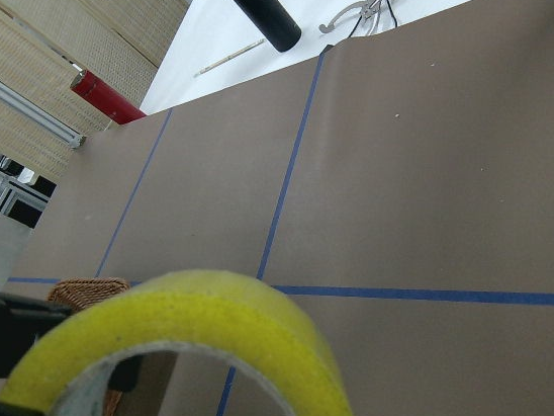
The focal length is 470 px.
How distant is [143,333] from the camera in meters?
0.132

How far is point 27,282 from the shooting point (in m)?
1.034

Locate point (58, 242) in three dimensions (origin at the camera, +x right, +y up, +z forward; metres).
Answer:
(-0.480, -0.075, 1.036)

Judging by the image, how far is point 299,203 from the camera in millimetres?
616

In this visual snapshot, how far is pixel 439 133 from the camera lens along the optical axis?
0.526 m

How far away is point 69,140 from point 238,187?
72.3 centimetres

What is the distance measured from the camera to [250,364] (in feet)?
0.422

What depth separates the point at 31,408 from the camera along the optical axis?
0.456 ft

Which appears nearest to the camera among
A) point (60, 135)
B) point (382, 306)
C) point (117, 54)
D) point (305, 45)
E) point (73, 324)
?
point (73, 324)

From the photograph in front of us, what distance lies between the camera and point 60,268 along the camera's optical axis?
97.1 centimetres

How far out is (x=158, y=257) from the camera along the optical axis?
30.07 inches

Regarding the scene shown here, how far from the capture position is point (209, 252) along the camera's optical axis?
68.6 cm

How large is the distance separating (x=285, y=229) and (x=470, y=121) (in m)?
0.258

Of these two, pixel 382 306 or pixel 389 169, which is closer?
pixel 382 306

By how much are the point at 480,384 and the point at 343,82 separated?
0.450 m

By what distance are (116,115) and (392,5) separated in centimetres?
70.8

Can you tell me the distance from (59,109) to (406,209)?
1.495 m

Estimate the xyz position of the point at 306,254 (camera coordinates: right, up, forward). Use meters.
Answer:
(0.036, -0.056, 0.566)

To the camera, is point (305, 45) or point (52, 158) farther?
point (52, 158)

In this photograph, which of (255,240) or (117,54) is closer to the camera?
(255,240)

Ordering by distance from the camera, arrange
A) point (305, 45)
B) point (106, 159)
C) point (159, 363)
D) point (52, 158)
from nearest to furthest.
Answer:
point (159, 363) < point (305, 45) < point (106, 159) < point (52, 158)

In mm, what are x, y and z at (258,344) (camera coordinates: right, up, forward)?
(-5, -37, 129)

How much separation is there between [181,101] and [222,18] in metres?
0.299
